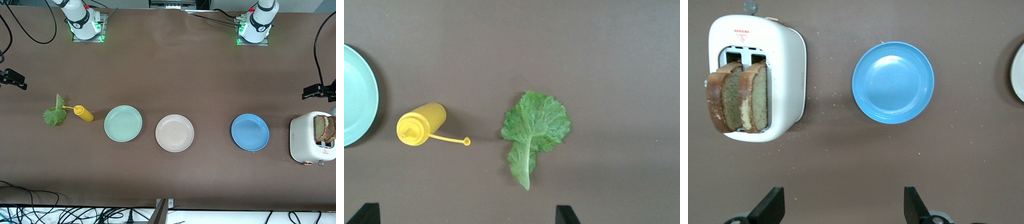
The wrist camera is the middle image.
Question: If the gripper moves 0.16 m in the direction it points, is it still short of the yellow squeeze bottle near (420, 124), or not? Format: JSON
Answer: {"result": true}

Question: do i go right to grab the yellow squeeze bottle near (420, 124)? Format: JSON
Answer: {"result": false}

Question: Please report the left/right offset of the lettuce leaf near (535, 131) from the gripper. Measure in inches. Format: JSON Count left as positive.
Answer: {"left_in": -3.7}

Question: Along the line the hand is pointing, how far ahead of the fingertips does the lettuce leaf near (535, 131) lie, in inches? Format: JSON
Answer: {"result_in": 14.5}

